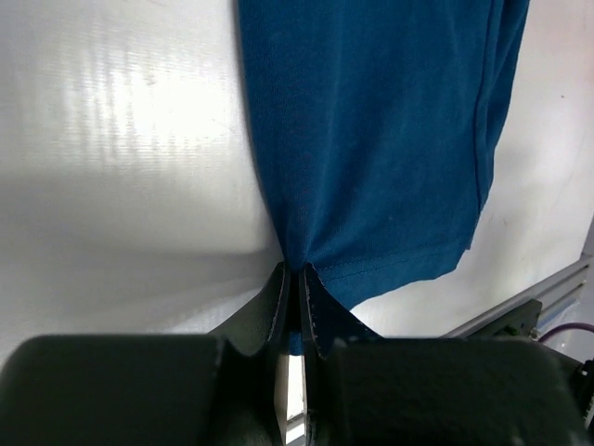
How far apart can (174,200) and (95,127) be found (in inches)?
1.24

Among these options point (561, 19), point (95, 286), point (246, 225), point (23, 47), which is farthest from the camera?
point (561, 19)

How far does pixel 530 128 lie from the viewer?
0.264 metres

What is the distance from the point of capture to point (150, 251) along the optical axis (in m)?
0.122

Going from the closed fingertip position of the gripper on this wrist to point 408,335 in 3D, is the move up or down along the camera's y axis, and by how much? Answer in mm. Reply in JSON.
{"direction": "down", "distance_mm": 54}

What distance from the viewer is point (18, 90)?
0.298 feet

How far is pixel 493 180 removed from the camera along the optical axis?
0.235 metres

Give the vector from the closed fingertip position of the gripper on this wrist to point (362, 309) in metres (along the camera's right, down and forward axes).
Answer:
(0.041, 0.027, 0.050)

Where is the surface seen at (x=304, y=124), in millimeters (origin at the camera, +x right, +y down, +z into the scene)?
(5, -37, 131)

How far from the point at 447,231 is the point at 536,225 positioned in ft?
0.573

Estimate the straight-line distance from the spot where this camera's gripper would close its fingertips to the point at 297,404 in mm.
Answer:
87

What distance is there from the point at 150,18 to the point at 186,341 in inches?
4.09

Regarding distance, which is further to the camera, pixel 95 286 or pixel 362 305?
pixel 362 305

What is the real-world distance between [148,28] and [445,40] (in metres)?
0.129

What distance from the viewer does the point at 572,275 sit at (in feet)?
1.524

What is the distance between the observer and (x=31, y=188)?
9.8cm

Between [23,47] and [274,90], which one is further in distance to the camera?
[274,90]

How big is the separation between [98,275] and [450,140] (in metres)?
0.172

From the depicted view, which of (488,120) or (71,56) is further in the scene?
(488,120)

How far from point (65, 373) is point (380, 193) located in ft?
0.489

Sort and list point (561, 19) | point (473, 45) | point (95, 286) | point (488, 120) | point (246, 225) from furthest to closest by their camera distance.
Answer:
point (561, 19)
point (488, 120)
point (473, 45)
point (246, 225)
point (95, 286)

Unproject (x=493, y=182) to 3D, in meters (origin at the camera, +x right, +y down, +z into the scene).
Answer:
(0.141, -0.032, 0.251)

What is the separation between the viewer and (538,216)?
326 mm

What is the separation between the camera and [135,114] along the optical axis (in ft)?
0.355

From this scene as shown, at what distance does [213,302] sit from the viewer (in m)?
0.142

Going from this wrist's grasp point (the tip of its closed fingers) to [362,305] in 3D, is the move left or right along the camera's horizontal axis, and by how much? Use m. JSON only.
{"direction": "right", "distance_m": 0.040}

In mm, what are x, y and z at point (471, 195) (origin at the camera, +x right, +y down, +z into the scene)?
(110, -20, 221)
